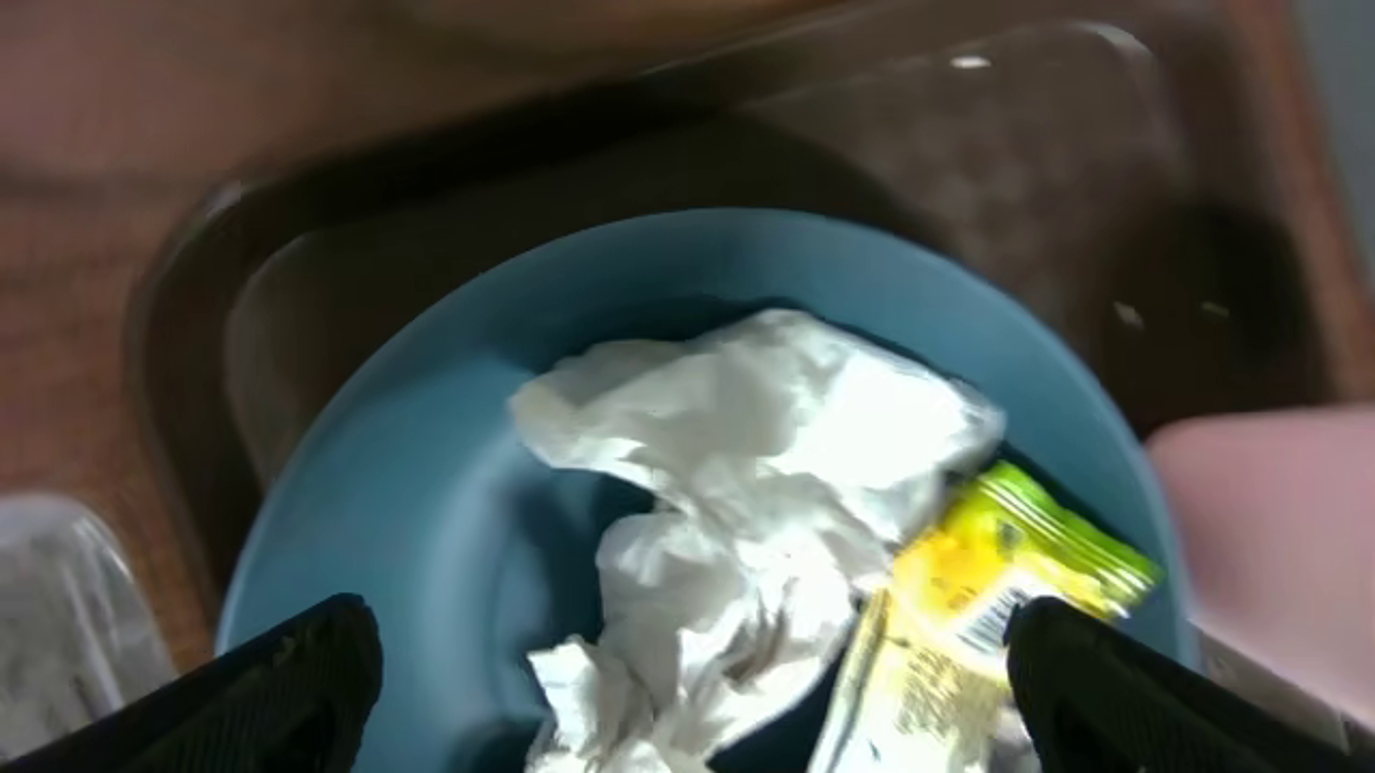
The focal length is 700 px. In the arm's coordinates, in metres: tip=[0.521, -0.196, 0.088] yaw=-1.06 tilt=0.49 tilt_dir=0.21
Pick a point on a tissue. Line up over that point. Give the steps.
Tissue: pixel (753, 460)
Spot straight below the gripper: (650, 554)
Offset right in the picture ≈ 0.022 m
Offset up in the picture ≈ 0.020 m
Picture right, in the arm's axes = (cos(yaw), sin(yaw)) = (cos(-1.06), sin(-1.06)) = (0.489, -0.872)
Picture up, in the arm's axes = (-sin(yaw), cos(yaw)) = (0.872, 0.489)
Move = offset right × picture right + offset up × picture up = 0.022 × (0.489, -0.872) + 0.020 × (0.872, 0.489) = (0.028, -0.009) m
Target = tip + move = (0.521, -0.196) + (0.028, -0.009) = (0.549, -0.205) m
Distance to move = √(0.028² + (-0.009)²) = 0.029 m
Lined up to begin with (within 0.02 m)? 0.029 ≥ 0.02, so no
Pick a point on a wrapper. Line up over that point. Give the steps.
Wrapper: pixel (989, 591)
Spot straight below the gripper: (650, 554)
Offset right in the picture ≈ 0.079 m
Offset up in the picture ≈ -0.011 m
Picture right, in the arm's axes = (cos(yaw), sin(yaw)) = (cos(-1.06), sin(-1.06)) = (0.489, -0.872)
Picture up, in the arm's axes = (-sin(yaw), cos(yaw)) = (0.872, 0.489)
Move = offset right × picture right + offset up × picture up = 0.079 × (0.489, -0.872) + (-0.011) × (0.872, 0.489) = (0.029, -0.074) m
Target = tip + move = (0.521, -0.196) + (0.029, -0.074) = (0.550, -0.270) m
Distance to move = √(0.029² + (-0.074)²) = 0.079 m
Lined up to begin with (within 0.02 m)? 0.079 ≥ 0.02, so no
